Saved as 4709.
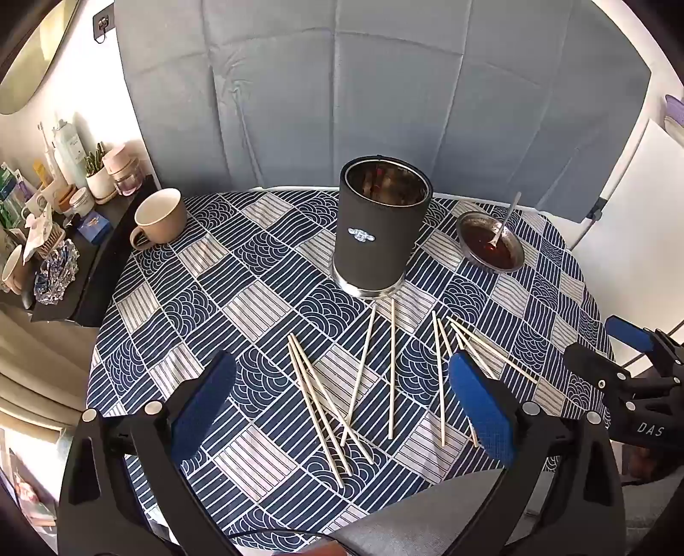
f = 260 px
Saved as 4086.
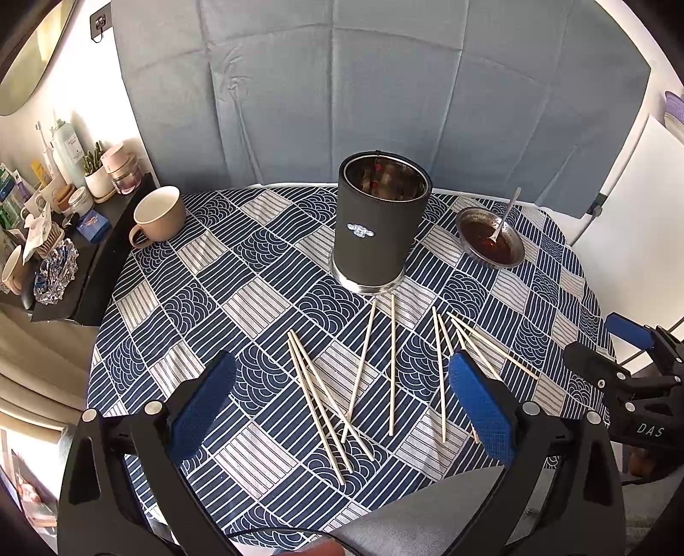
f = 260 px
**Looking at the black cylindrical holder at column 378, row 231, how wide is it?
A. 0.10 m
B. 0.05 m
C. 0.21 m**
A. 0.10 m

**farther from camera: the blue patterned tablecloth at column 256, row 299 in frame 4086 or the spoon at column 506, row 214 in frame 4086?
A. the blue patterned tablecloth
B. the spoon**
B. the spoon

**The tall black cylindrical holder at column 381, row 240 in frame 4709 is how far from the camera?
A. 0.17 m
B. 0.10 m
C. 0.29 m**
C. 0.29 m

